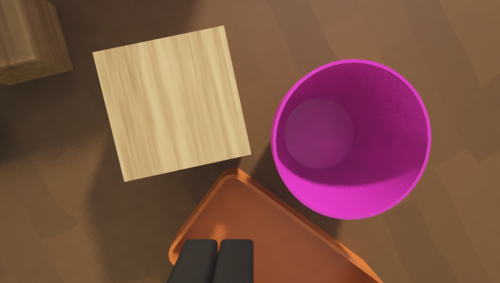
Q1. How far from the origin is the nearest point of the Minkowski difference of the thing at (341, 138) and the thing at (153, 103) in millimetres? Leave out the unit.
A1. 7

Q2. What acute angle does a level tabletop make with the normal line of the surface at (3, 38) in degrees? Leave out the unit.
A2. 90

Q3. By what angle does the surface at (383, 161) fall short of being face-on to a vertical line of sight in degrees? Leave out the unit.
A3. 79

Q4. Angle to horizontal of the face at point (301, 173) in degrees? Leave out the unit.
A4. 71

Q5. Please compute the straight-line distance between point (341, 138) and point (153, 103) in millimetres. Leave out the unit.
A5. 91

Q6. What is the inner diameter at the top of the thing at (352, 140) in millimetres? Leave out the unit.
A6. 53

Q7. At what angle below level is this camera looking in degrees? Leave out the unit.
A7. 85

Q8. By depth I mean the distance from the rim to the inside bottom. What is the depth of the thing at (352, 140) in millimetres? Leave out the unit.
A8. 47

